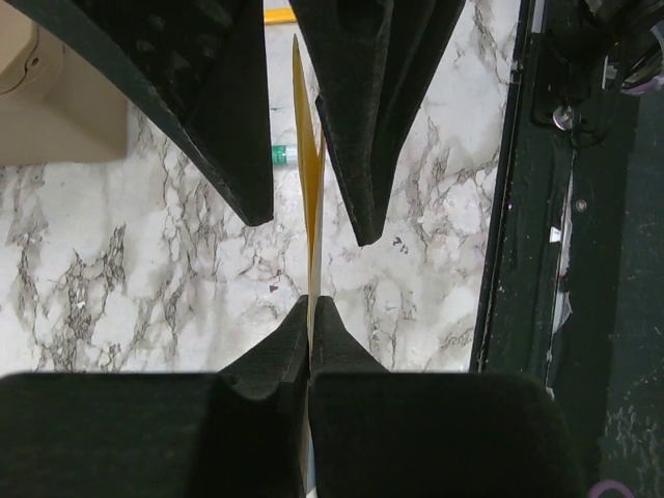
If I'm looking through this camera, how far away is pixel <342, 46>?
74 millimeters.
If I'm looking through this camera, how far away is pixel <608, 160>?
436 millimeters.
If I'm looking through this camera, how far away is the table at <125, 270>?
418 millimeters.
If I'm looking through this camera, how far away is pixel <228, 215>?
426 millimeters.
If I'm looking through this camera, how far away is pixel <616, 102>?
444 millimeters.
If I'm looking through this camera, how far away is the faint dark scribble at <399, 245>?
424 millimeters.
